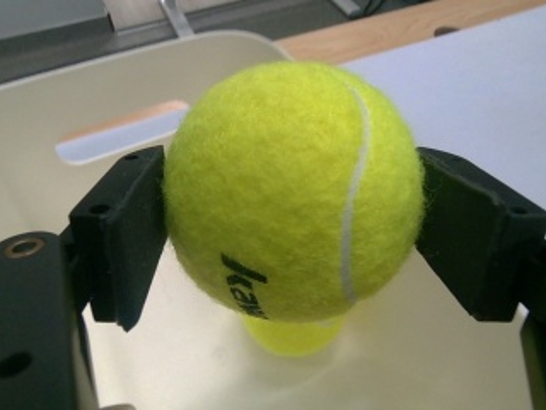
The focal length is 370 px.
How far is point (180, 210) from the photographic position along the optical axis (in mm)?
93

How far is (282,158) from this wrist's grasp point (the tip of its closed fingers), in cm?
3.0

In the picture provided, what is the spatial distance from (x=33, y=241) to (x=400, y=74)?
1.421 feet

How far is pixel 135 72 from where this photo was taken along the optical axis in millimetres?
202

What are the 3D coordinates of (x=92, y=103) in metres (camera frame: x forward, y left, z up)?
(0.201, 0.099, 0.056)

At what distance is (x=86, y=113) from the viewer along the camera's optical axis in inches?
7.99

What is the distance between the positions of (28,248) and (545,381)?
0.10m

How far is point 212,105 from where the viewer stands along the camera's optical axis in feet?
0.29

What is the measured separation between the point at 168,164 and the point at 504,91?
1.464 ft

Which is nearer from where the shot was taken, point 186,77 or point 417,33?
point 186,77

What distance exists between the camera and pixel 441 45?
465 mm

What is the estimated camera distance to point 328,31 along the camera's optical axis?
0.51m

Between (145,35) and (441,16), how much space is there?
1.41 m

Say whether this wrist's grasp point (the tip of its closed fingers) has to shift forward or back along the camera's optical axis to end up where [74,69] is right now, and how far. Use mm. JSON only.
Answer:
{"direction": "forward", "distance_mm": 77}

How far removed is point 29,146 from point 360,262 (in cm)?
19.5

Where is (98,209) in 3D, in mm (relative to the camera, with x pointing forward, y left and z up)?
(78, 37, -1)

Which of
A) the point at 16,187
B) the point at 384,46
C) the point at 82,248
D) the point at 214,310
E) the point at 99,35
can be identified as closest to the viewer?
the point at 82,248

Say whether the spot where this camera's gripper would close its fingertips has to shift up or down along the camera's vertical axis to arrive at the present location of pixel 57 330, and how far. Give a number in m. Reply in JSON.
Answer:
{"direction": "down", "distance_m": 0.023}

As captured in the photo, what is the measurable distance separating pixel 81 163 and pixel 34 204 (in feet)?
0.12

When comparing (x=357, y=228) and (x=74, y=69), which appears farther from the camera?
(x=74, y=69)

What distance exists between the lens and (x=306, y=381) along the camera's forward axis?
0.24m

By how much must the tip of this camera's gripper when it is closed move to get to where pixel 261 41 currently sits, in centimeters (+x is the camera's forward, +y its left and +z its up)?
(9.2, 0.8, 8.4)

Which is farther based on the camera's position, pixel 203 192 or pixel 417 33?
pixel 417 33

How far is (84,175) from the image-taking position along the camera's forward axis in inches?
8.83

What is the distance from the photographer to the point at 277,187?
0.08 meters

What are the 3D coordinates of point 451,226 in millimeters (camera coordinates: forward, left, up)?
(94, -45, -5)

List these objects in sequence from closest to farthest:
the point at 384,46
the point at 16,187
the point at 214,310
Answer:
1. the point at 16,187
2. the point at 214,310
3. the point at 384,46
